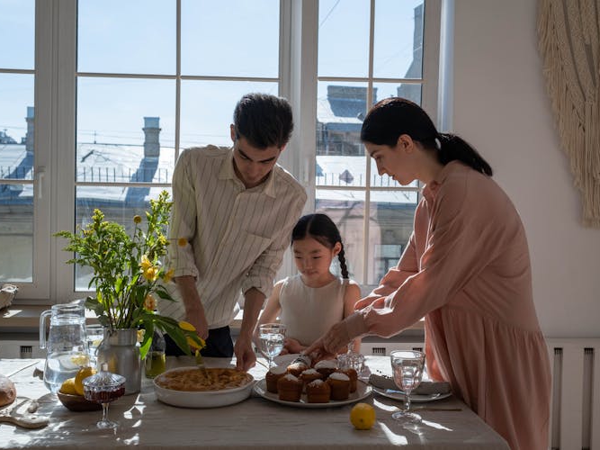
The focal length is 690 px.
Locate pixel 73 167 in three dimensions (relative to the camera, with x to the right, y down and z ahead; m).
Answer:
(-1.05, -0.26, 3.23)

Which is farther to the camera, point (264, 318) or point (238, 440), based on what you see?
point (264, 318)

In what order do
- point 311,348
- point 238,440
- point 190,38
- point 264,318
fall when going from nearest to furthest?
point 238,440 < point 311,348 < point 264,318 < point 190,38

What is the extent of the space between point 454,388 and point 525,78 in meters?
1.83

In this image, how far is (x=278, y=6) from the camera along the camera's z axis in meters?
3.30

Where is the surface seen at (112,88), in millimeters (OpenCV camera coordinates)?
(-877, -639, 3257)

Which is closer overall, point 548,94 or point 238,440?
point 238,440

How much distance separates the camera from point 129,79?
3.25 meters

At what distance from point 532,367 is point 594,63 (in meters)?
1.85

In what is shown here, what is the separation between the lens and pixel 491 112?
3098 mm

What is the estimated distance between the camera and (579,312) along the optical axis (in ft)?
10.3

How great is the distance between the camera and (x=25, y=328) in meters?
3.07

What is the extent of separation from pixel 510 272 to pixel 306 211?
63.5 inches

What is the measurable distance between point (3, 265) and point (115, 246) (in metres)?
1.86

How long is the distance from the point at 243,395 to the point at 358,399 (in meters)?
0.27

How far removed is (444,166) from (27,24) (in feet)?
7.45

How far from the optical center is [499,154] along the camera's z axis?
3107 millimetres

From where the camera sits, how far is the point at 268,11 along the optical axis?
10.8 ft

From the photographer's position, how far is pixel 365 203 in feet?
10.8

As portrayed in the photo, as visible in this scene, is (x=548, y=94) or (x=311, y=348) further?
(x=548, y=94)

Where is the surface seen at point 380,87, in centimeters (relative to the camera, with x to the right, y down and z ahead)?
(38, -65, 328)

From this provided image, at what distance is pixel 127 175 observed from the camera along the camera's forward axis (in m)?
3.27

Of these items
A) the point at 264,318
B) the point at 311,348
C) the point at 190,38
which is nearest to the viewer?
the point at 311,348
